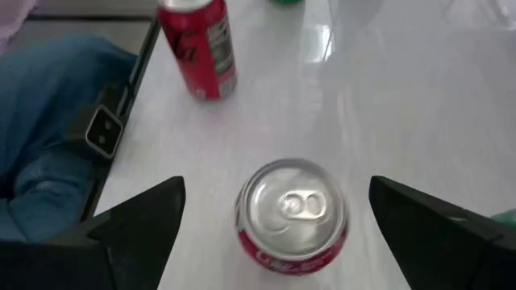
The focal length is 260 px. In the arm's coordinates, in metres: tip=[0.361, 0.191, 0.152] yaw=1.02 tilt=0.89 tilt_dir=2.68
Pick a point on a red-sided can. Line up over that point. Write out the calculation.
Red-sided can: pixel (292, 217)
Where the gripper would land: (282, 211)
Gap right in the image ≈ 0.004 m
Gap up in the image ≈ -0.003 m
Image right, in the arm's axes = (cos(yaw), sin(yaw)) = (cos(1.02), sin(1.02)) = (0.523, 0.852)
Image up, in the arm's axes = (-sin(yaw), cos(yaw)) = (-0.852, 0.523)
Move = gap right × image right + gap up × image up = 0.004 × (0.523, 0.852) + (-0.003) × (-0.852, 0.523) = (0.005, 0.002) m
New position = tip + move = (0.361, 0.191) + (0.005, 0.002) = (0.366, 0.193) m
Length of the move = √(0.005² + 0.002²) = 0.005 m
Already lined up (within 0.02 m)? 0.005 < 0.02, so yes
